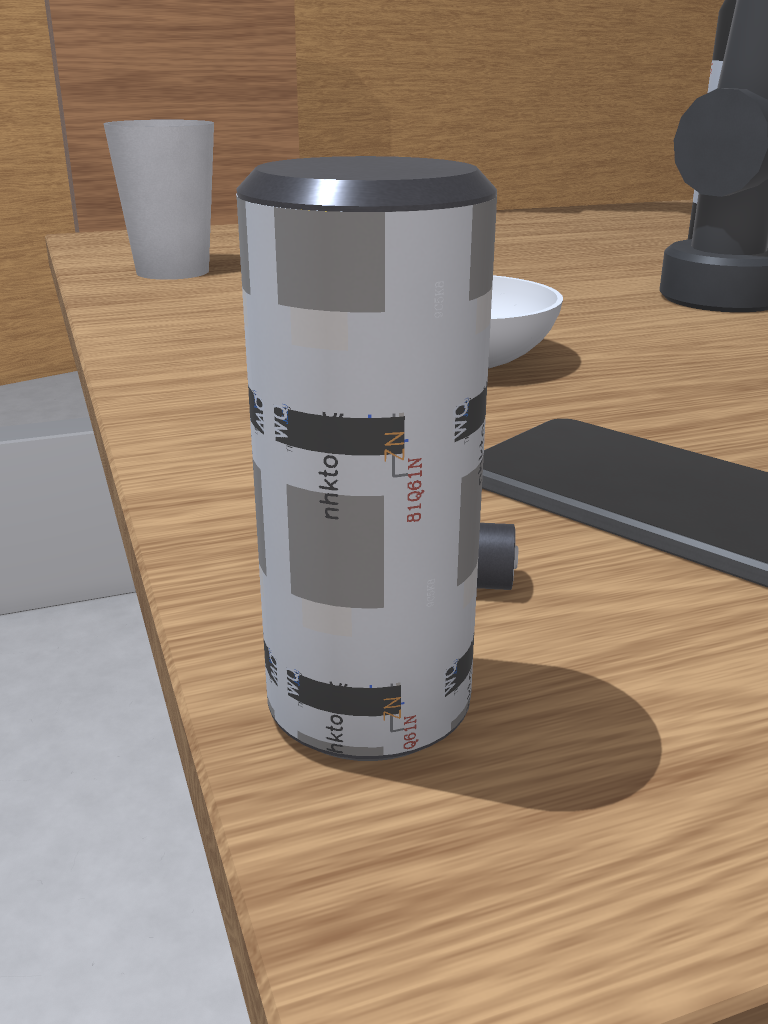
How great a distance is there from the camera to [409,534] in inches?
7.97

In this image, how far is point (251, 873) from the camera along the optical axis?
20.0 cm

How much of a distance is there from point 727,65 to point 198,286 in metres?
0.383

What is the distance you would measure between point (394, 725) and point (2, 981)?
119.1 cm

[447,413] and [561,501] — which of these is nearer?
[447,413]

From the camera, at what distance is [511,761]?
232 millimetres

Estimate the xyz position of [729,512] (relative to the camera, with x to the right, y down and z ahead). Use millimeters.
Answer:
(123, 0, 339)

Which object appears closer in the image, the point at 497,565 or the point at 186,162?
the point at 497,565

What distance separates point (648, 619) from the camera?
290mm

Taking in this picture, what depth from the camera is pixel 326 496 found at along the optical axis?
0.650 ft

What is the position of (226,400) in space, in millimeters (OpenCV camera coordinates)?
(-78, -55, 472)

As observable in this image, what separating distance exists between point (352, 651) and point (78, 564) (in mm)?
1849

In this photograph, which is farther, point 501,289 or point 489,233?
point 501,289

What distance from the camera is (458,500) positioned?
0.679 ft

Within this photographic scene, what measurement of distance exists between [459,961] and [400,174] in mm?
150

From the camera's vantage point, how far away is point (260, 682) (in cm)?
26.1

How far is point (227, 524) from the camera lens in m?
0.348

